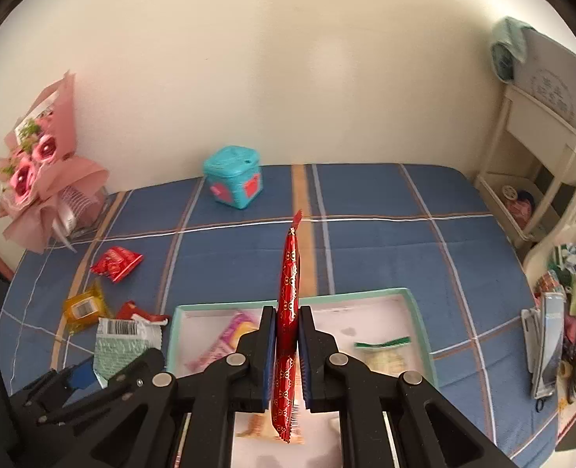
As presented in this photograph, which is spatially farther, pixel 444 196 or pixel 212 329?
pixel 444 196

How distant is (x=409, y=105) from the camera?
0.39m

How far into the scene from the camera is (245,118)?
416mm

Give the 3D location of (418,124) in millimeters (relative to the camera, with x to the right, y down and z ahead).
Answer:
(275, -236, 419)

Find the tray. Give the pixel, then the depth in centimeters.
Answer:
[413,312], 25.1 centimeters

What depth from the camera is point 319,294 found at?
302 mm

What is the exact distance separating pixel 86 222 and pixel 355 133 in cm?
61.8

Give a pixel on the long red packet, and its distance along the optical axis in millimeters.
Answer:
(288, 310), 104 millimeters

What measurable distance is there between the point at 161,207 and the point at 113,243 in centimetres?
12.4

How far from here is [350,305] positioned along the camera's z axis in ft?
0.93

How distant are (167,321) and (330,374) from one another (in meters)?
0.29

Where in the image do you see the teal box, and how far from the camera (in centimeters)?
[234,183], 37.3 centimeters

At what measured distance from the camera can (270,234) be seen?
0.37 metres

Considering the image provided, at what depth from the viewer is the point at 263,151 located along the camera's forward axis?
0.47 meters

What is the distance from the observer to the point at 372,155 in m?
0.48

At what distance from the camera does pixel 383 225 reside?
371 mm

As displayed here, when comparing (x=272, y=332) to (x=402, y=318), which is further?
(x=402, y=318)

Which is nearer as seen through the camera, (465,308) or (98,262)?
(465,308)

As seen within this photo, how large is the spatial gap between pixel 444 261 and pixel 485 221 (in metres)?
0.18

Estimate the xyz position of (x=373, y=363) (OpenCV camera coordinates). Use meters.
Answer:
(0.092, 0.136, 0.218)
